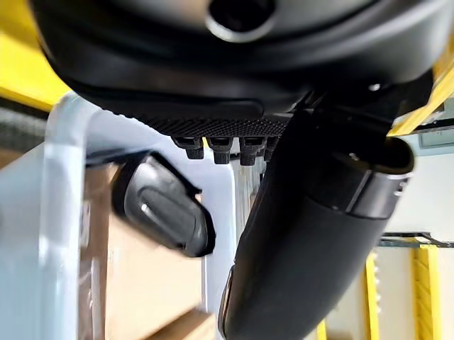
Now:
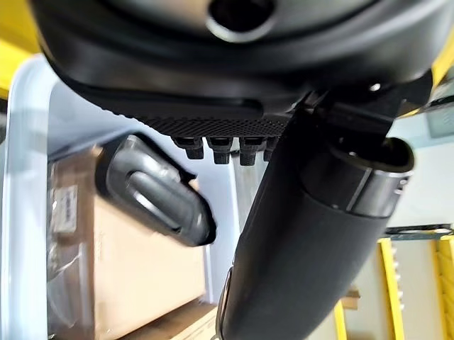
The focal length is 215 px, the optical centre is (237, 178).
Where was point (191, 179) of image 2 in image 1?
[196, 193]
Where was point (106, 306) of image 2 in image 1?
[115, 320]
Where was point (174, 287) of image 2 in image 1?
[175, 298]
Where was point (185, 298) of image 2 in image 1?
[184, 308]
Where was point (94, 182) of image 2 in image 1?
[111, 201]
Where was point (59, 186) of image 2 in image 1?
hidden
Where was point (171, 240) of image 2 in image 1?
[173, 252]
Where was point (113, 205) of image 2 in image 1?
[125, 222]
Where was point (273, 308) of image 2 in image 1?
on the gripper
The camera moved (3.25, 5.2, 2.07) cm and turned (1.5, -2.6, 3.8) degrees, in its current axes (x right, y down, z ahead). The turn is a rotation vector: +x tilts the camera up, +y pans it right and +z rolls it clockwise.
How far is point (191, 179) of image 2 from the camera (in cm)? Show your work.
Same point in image 1: (196, 193)
Lens distortion: small
Corrected for the turn = (196, 193) rotated by (-1.5, 2.6, -3.8) degrees = (207, 201)
Disparity in y = 201 − 179 = 22 px
Pixels from centre = 201 − 178 = 23 px
Depth = (focal length × move down − pixels from centre × move ahead) ÷ disparity = (215 × 5.2 − 23 × 2.07) ÷ 22 = (1118 − 47.61) ÷ 22 = 1070.39 ÷ 22 = 48.7 cm
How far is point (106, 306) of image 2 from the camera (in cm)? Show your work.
Same point in image 1: (115, 320)
Lens distortion: small
Corrected for the turn = (115, 320) rotated by (-1.5, 2.6, -3.8) degrees = (135, 332)
Disparity in x = 135 − 106 = 29 px
Pixels from centre = 135 − 237 = -102 px
Depth = (focal length × move right − pixels from centre × move ahead) ÷ disparity = (215 × 3.25 − (-102) × 2.07) ÷ 29 = (698.75 − (-211.14)) ÷ 29 = 909.89 ÷ 29 = 31.4 cm
